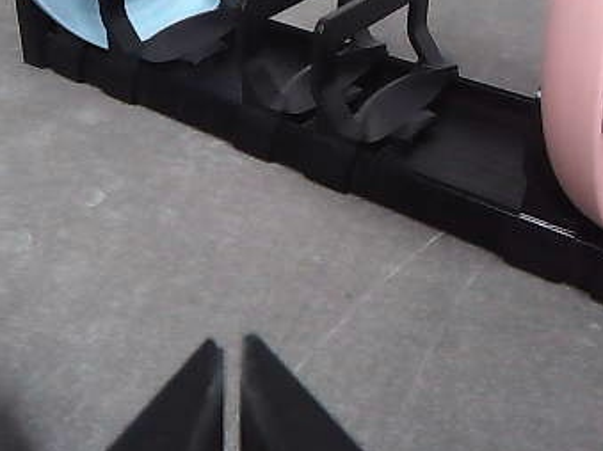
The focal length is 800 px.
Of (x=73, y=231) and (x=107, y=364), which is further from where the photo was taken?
(x=73, y=231)

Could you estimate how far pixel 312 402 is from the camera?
104mm

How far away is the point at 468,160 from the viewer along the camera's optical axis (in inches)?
16.04

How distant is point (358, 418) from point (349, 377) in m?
0.018

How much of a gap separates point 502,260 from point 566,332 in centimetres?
4.5

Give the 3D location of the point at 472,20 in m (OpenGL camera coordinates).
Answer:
(0.119, 0.144, -0.567)

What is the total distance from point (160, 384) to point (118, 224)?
96mm

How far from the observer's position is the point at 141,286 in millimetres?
319

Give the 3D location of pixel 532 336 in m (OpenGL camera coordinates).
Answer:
(0.085, -0.041, -0.313)

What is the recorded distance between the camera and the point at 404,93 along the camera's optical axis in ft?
1.374

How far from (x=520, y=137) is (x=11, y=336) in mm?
275

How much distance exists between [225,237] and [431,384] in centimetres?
11.0

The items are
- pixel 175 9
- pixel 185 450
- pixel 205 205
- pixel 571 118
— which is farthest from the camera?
pixel 175 9

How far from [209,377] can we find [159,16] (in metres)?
0.397

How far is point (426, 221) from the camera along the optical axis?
0.366 meters

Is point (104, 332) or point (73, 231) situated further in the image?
point (73, 231)

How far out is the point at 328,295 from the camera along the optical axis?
32.2 cm

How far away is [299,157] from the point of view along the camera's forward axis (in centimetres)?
38.9

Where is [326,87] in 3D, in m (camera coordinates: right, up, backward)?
(0.012, 0.064, -0.370)

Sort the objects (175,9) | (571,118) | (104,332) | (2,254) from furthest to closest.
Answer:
1. (175,9)
2. (2,254)
3. (104,332)
4. (571,118)

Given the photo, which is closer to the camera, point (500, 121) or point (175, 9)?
point (500, 121)

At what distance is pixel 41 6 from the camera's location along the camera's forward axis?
40.4 cm

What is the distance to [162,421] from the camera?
97mm
